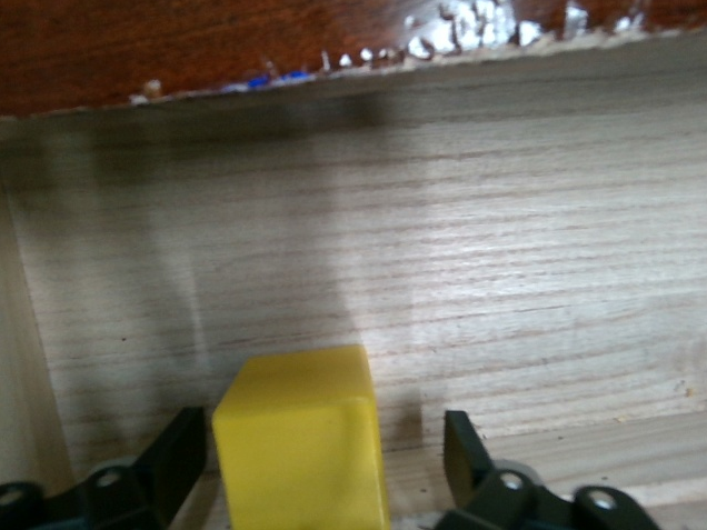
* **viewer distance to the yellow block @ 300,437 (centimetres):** 12.8
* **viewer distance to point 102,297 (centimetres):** 16.9
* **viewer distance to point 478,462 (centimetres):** 11.5
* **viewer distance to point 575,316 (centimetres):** 17.6
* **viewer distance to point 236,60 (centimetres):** 7.8
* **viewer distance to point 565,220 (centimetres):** 17.0
